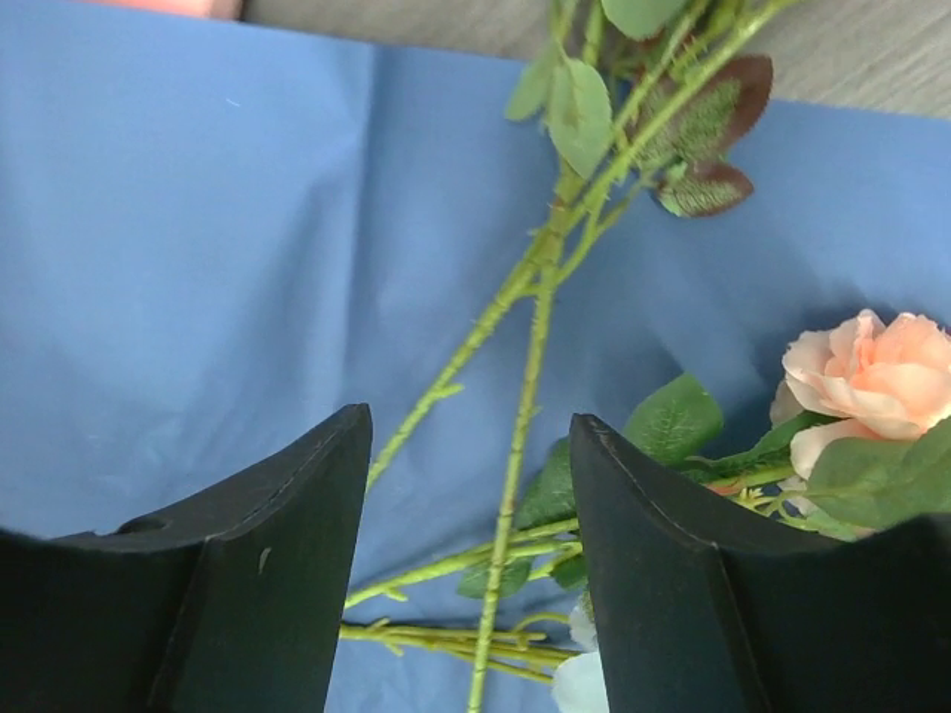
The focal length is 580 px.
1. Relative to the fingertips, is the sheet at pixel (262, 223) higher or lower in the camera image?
higher
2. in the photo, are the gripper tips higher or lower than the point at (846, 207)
lower
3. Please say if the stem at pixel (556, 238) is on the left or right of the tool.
right
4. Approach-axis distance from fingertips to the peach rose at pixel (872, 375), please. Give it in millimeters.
around 16 mm
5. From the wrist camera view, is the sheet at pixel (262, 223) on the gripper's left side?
yes
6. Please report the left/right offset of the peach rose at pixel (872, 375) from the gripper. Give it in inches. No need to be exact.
4 in right
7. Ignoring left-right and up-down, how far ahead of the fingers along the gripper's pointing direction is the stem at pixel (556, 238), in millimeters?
around 85 mm
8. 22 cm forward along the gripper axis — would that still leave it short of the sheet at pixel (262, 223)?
no
